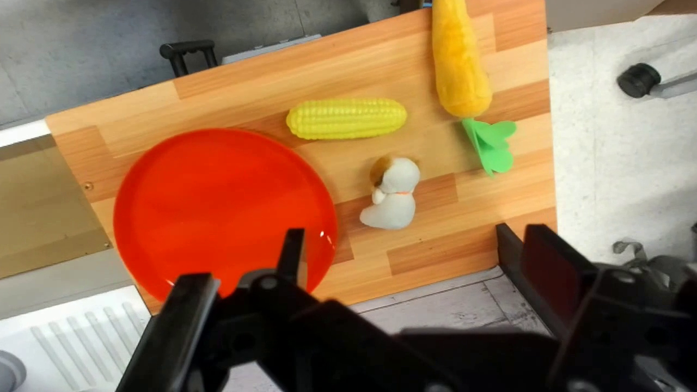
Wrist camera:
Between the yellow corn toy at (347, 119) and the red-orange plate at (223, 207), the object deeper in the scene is the red-orange plate.
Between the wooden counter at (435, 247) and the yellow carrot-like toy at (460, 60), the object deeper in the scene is the wooden counter.
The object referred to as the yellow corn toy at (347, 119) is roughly 4in long.
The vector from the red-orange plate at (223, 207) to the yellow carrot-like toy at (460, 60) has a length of 9in.
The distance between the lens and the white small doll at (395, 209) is 13in.
